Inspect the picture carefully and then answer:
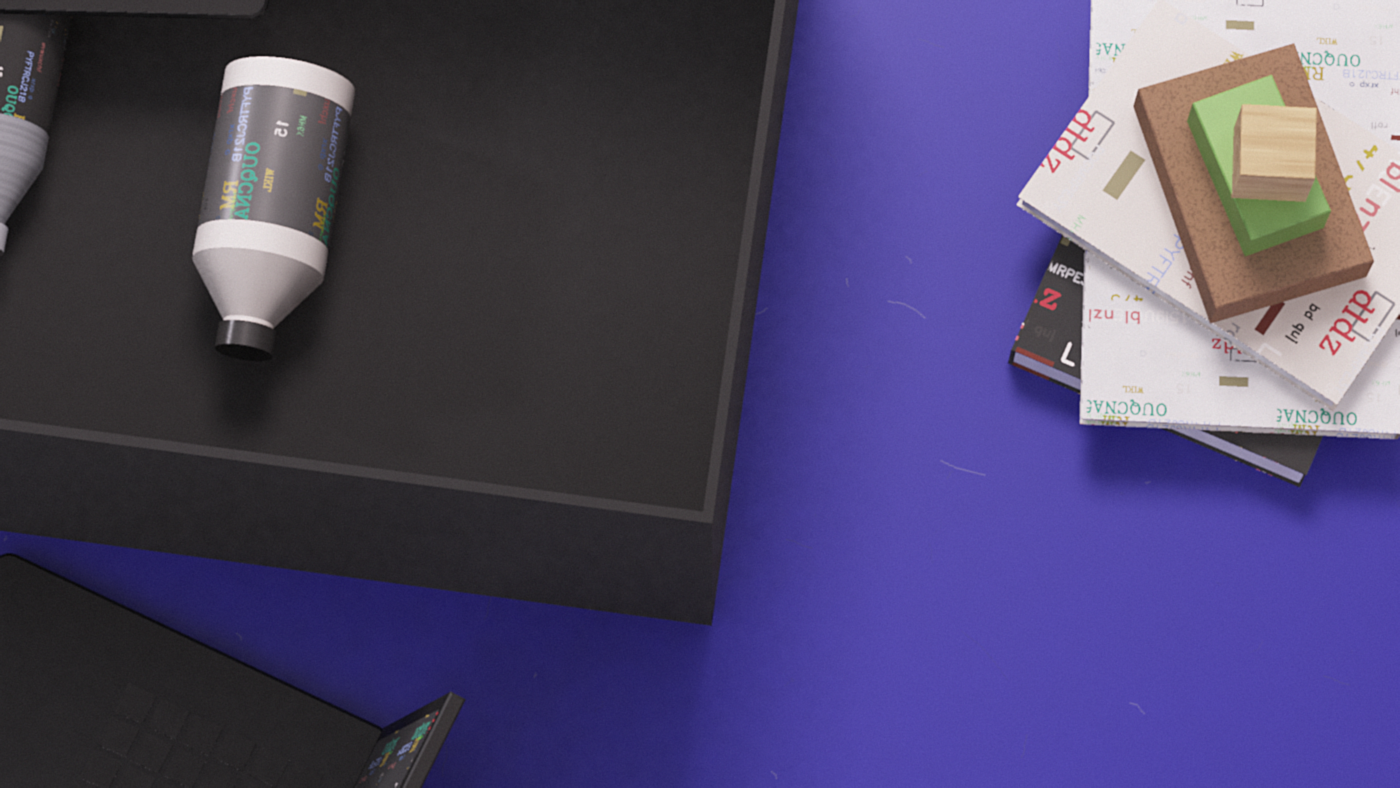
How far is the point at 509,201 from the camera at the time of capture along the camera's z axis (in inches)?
89.99

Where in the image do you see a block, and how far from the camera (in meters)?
(1274, 153), 2.141 meters

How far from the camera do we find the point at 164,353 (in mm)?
2264

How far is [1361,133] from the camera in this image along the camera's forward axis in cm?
224.3

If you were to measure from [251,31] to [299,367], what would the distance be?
189mm

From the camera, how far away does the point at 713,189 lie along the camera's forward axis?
7.505ft

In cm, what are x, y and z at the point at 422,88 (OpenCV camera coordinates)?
(-14.8, -16.3, 230.3)

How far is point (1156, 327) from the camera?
2230mm

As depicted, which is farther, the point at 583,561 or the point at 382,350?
the point at 382,350

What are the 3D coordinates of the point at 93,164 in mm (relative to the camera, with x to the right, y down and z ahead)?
(-321, -122, 2292)

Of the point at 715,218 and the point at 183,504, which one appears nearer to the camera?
the point at 183,504

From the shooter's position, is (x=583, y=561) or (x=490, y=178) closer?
(x=583, y=561)

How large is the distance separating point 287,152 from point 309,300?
9.0cm

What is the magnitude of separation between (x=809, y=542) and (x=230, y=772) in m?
0.320

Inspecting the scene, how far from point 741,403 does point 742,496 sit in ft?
0.163

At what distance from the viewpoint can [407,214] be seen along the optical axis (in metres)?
2.284

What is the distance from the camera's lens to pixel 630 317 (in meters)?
2.269

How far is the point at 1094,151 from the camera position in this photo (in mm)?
2241
